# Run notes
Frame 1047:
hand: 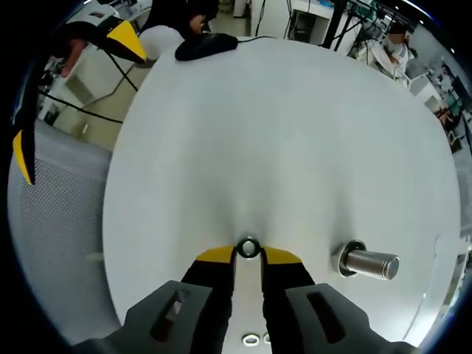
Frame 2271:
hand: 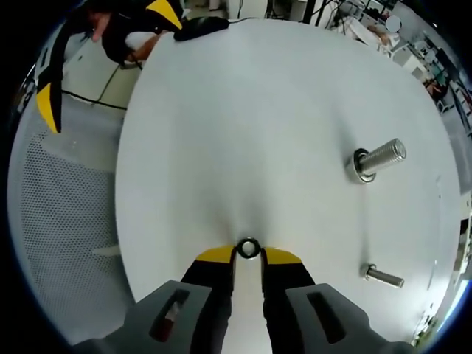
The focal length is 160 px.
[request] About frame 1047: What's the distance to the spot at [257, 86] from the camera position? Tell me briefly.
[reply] Around 17.0 cm.
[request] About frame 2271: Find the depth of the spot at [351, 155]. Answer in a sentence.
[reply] It's roughly 13.7 cm from the lens.
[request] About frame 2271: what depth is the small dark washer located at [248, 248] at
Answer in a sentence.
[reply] It's about 12.0 cm away.
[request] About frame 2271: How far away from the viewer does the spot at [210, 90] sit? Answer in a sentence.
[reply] It's roughly 15.4 cm from the lens.
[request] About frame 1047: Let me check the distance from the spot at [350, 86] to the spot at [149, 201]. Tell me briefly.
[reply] Best guess: 32.9 cm.
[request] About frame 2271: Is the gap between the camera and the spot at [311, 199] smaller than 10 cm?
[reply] No.
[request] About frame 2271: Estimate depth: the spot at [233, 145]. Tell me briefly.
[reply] Estimated at 14.0 cm.
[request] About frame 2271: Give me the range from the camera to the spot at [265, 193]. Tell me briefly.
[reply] Roughly 13.0 cm from the viewpoint.
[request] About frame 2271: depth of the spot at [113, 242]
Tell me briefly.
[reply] Somewhere near 12.8 cm.
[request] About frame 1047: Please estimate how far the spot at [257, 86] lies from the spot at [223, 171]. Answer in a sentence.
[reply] It's about 11.9 cm.
